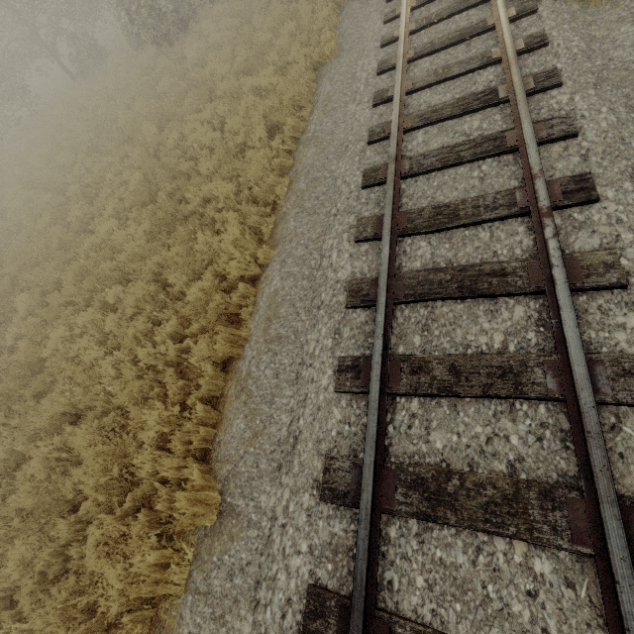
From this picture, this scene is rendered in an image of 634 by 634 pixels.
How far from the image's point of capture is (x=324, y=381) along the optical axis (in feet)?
11.2

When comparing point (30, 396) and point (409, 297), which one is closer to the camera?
point (409, 297)

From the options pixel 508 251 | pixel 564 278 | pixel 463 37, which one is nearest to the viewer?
pixel 564 278

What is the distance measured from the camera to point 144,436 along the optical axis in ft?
15.0

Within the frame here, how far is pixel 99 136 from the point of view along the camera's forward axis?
551 inches

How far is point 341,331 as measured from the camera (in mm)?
3633

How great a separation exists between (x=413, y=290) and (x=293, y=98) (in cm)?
619

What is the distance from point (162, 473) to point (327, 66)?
9.01 meters

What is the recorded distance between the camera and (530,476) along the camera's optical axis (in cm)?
236

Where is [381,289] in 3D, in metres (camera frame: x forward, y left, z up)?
(3.39, -0.69, 0.29)

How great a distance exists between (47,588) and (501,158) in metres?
8.22

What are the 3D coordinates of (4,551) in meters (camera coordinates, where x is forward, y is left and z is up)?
(4.91, 4.84, -3.63)

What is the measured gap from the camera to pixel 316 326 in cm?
391

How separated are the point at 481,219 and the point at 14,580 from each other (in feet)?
25.8

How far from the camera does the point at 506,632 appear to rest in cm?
205

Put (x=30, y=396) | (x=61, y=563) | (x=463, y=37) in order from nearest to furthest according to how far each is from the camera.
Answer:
(x=61, y=563), (x=463, y=37), (x=30, y=396)

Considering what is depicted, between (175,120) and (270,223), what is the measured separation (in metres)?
7.88

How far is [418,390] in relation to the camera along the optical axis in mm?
2922

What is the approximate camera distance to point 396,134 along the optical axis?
177 inches

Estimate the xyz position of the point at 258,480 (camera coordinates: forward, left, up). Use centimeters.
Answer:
(338, 63, -175)

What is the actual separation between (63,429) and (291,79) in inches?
362

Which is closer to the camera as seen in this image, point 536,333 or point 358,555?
point 358,555

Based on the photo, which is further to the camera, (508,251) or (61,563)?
(61,563)
